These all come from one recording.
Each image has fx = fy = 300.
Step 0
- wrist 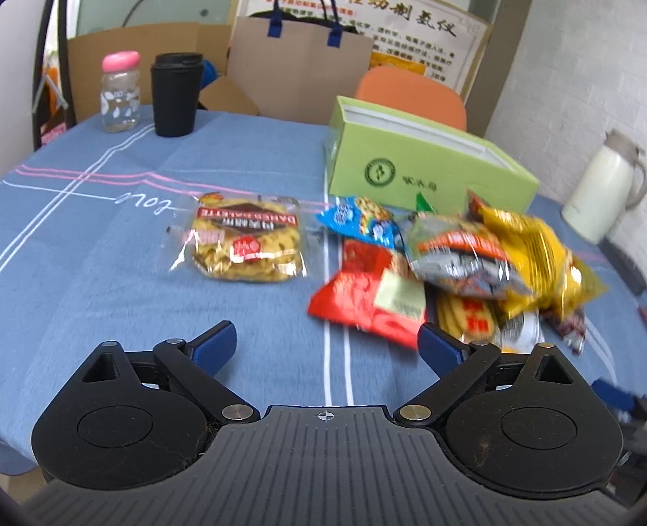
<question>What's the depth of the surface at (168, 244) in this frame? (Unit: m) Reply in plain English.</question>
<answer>Relative to the camera, the surface at (168, 244) sits at a depth of 0.227 m.</answer>
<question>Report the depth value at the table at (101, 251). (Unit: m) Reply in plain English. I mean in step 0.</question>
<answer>The camera is separated from the table at (101, 251) by 0.200 m.</answer>
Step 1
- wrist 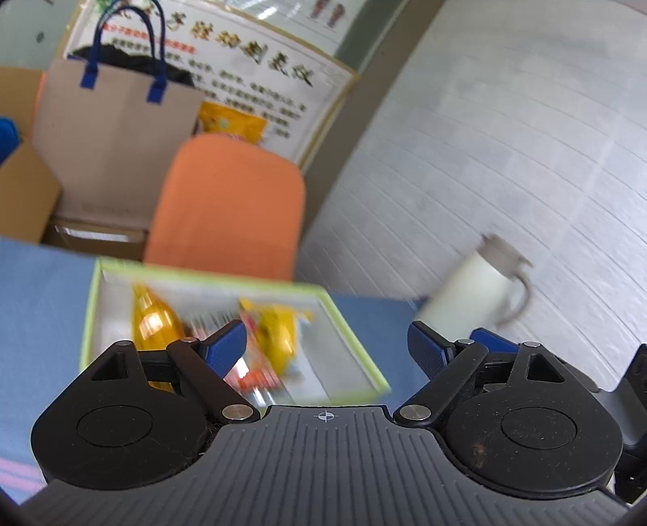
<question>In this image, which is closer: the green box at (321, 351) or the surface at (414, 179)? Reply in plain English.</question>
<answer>In the depth comparison of the green box at (321, 351) and the surface at (414, 179), the closer one is the green box at (321, 351).</answer>
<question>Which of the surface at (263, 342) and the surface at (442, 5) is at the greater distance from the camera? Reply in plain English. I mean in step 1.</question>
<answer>Between the surface at (442, 5) and the surface at (263, 342), the one that lies farther from the camera is the surface at (442, 5).</answer>
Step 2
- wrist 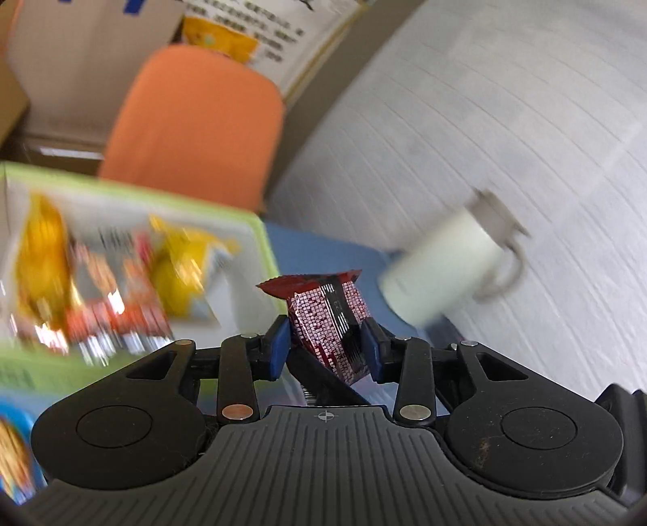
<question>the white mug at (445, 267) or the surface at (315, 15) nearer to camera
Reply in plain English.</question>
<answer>From the camera's viewpoint, the closer of the white mug at (445, 267) and the surface at (315, 15) is the white mug at (445, 267).</answer>
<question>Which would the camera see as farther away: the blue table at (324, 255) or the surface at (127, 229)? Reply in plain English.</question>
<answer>Of the blue table at (324, 255) and the surface at (127, 229), the more remote from the camera is the blue table at (324, 255).</answer>
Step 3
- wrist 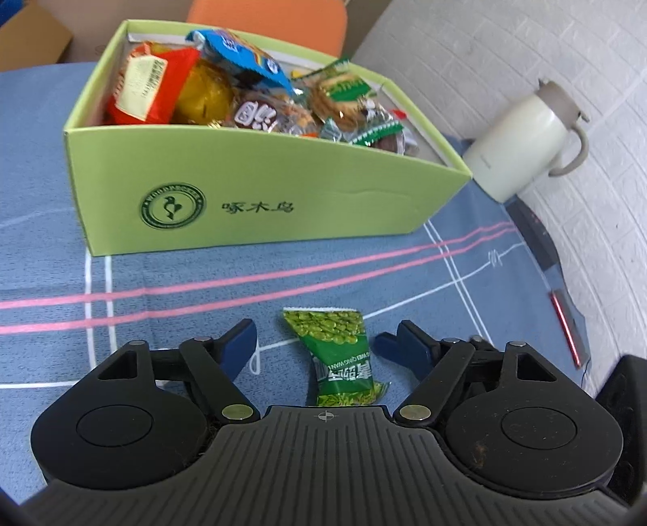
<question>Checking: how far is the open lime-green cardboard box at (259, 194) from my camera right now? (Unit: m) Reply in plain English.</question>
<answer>The open lime-green cardboard box at (259, 194) appears at a camera distance of 0.160 m.</answer>
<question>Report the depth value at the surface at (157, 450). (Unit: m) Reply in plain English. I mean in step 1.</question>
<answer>Seen from the camera, the surface at (157, 450) lies at a depth of 0.043 m.</answer>
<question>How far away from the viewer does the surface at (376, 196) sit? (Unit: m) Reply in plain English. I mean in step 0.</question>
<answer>Along the camera's viewing axis, the surface at (376, 196) is 0.350 m out.</answer>
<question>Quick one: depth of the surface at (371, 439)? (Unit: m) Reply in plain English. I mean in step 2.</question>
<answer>The surface at (371, 439) is at a depth of 0.052 m.</answer>
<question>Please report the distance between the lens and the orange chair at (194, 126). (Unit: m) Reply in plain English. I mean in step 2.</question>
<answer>The camera's distance to the orange chair at (194, 126) comes out to 0.535 m.</answer>
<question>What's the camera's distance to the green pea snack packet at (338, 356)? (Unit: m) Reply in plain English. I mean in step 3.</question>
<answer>The green pea snack packet at (338, 356) has a depth from the camera of 0.162 m.</answer>
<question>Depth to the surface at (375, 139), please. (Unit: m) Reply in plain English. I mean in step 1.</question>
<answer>Measured from the camera, the surface at (375, 139) is 1.025 m away.</answer>
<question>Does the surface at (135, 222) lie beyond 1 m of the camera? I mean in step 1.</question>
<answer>no</answer>
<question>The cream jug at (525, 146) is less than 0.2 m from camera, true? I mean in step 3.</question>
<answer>no</answer>
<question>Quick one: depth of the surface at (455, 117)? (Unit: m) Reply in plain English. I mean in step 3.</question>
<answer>The depth of the surface at (455, 117) is 0.675 m.</answer>
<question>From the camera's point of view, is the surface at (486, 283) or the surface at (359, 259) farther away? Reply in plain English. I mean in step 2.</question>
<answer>Checking the surface at (359, 259) against the surface at (486, 283), the farther from the camera turns out to be the surface at (359, 259).</answer>
